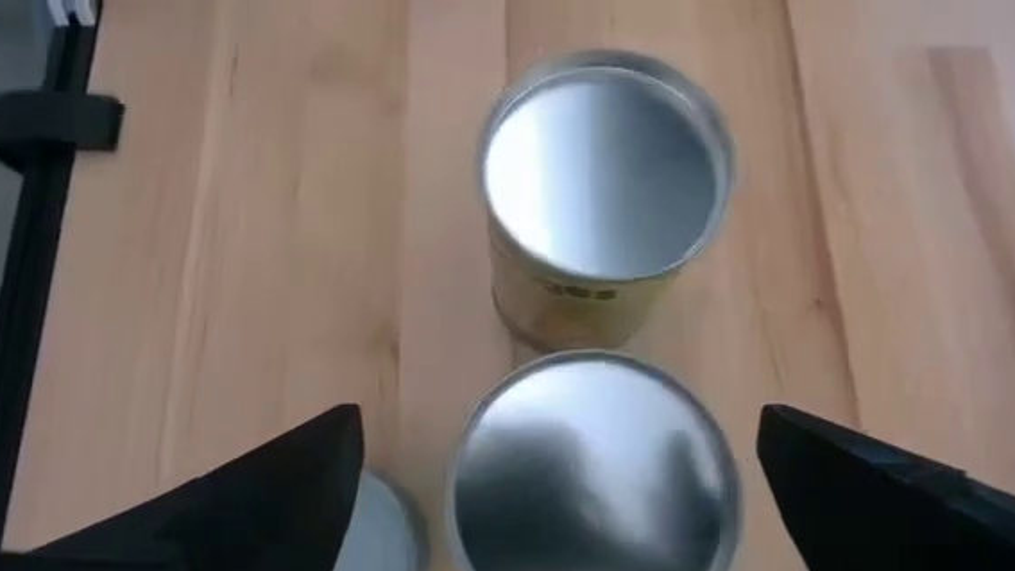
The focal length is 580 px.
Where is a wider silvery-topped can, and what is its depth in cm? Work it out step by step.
Pixel: (609, 145)
Edge pixels: (489, 208), (730, 188)
Size in the image = sqrt((730 - 489)^2 + (208 - 188)^2) = 242 px
Physical size ≈ 6.2 cm
Depth = focal length * physical size / size in the image = 580 * 6.2 / 242 = 14.9 cm
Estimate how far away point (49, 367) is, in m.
0.24
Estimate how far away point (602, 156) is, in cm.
15.1
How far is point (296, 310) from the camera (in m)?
0.24
